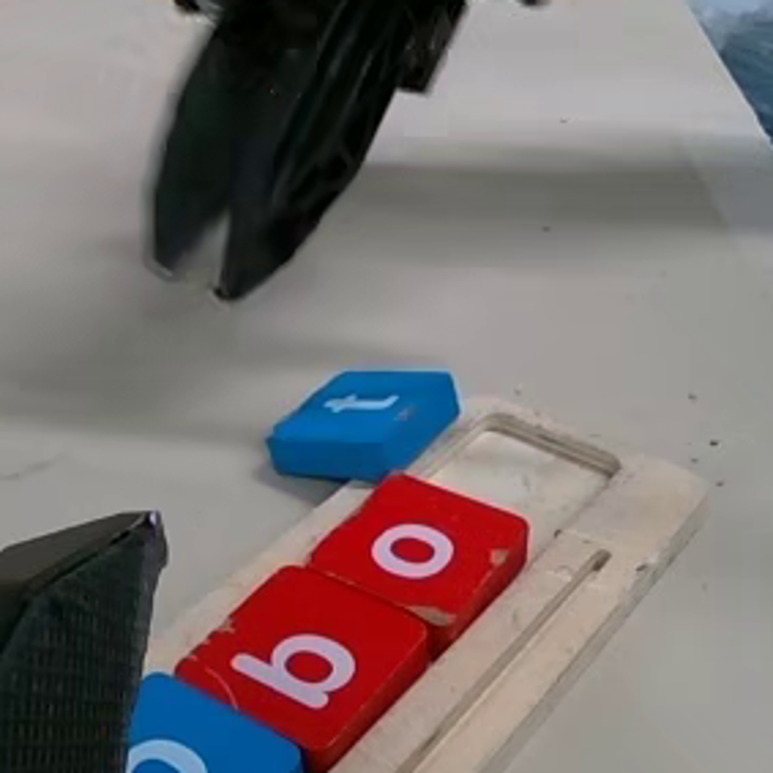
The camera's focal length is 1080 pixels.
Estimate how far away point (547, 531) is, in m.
0.207
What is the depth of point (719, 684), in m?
0.179
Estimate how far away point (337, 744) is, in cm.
15.7
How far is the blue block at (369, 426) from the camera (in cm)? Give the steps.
Real size ≈ 3.5 cm
Opposite edges: (277, 426), (446, 426)
Size in the image = 446 - 277 = 169 px
Depth = focal length × real size / size in the image = 1080 × 3.5 / 169 = 22.4 cm
